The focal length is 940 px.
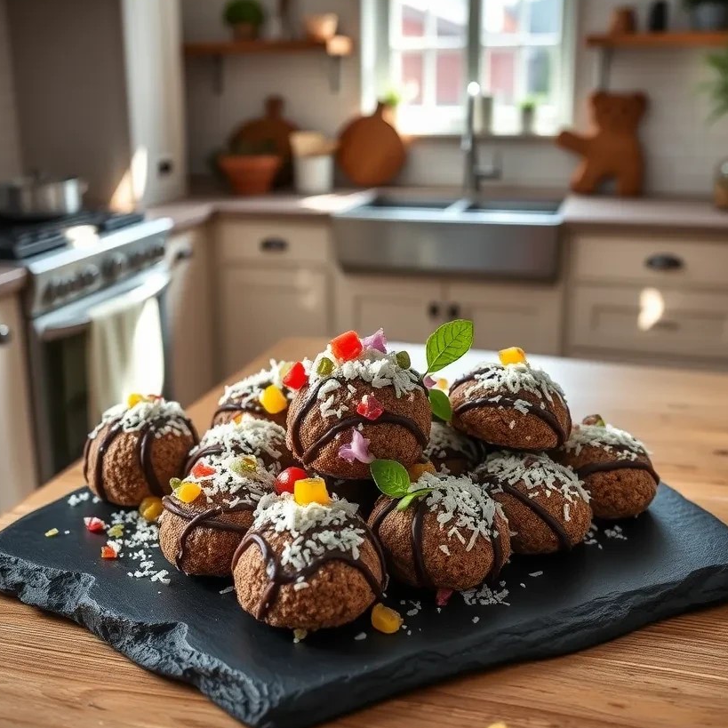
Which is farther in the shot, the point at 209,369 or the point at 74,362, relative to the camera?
the point at 209,369

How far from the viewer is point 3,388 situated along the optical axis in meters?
2.22

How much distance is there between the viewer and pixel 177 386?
321cm

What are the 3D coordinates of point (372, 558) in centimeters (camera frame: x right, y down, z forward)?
(1, 18, 86)

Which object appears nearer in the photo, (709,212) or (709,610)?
(709,610)

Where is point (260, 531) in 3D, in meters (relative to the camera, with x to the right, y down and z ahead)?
(-0.10, 0.15, 0.87)

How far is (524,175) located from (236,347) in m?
1.34

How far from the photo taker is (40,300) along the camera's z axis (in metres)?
2.31

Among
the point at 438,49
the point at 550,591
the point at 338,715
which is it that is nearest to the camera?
the point at 338,715

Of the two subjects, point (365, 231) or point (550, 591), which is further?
point (365, 231)

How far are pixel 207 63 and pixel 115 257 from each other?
1.63m

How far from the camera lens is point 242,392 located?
3.80ft

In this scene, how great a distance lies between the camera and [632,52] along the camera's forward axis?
11.5 ft

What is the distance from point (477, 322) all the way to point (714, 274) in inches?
30.0

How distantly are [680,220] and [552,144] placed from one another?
887 millimetres

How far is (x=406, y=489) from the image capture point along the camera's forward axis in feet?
2.95

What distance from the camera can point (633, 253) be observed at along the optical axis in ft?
9.89

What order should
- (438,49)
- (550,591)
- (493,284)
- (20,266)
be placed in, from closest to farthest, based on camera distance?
(550,591) → (20,266) → (493,284) → (438,49)

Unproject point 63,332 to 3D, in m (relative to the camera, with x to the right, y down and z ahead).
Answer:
(-0.76, -0.08, 2.39)

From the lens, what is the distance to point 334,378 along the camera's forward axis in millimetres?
964

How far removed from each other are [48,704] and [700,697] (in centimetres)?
55

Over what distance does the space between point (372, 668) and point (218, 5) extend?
363 cm

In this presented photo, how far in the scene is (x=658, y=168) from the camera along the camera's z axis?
360cm
